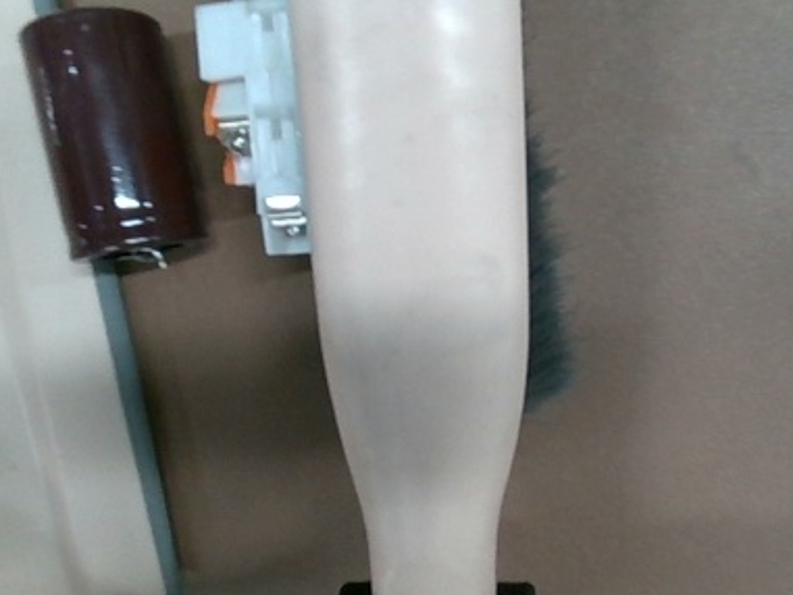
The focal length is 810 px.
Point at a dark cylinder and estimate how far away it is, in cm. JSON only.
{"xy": [115, 132], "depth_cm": 17.2}
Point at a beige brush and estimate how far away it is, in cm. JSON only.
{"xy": [415, 246], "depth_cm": 12.8}
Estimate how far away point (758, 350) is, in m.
0.184
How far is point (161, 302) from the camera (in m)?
0.201
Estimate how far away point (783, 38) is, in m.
0.175
